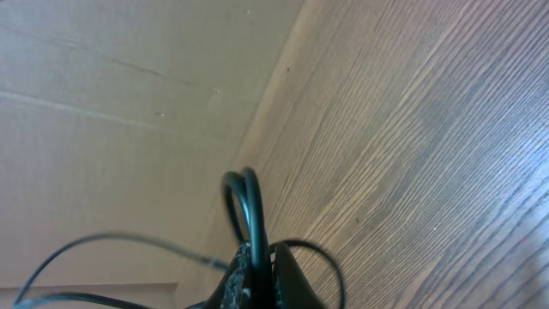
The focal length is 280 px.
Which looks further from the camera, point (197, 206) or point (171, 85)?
point (197, 206)

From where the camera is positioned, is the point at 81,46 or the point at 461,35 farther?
the point at 81,46

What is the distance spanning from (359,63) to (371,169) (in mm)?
172

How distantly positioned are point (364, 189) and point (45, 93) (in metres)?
0.651

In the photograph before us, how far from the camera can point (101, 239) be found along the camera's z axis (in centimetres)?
84.2

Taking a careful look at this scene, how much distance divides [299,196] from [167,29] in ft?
1.427

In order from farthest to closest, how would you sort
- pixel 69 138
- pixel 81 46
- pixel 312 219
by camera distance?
pixel 69 138
pixel 81 46
pixel 312 219

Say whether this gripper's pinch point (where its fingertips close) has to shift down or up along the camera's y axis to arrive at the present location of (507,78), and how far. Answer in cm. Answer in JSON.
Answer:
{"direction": "up", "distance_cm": 10.7}

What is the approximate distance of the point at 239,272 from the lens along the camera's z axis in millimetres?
69

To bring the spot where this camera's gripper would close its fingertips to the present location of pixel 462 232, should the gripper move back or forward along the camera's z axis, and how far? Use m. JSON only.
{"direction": "forward", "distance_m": 0.181}

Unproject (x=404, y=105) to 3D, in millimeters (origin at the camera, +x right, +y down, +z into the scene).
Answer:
(170, -62, 358)

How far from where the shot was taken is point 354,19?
1.530 feet

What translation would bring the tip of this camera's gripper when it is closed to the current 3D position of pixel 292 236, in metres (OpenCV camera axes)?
(0.038, 0.119, 0.419)

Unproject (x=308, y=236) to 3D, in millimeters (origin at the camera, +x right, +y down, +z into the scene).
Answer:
(62, 142, 475)

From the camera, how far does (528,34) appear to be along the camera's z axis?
0.257 metres

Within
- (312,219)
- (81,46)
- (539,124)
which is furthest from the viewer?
(81,46)

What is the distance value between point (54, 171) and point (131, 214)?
0.232 m

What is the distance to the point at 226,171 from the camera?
837mm

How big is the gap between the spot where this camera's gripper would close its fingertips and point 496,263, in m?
0.263

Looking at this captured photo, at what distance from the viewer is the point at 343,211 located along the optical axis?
417 millimetres

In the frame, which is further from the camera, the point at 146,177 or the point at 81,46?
the point at 146,177

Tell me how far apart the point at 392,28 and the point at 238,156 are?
510mm

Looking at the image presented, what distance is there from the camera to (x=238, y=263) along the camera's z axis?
7.3 cm

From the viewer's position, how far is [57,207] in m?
0.732

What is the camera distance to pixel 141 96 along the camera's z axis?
636 mm

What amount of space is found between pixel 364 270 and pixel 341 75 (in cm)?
30.7

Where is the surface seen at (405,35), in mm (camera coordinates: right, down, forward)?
(180, -159, 374)
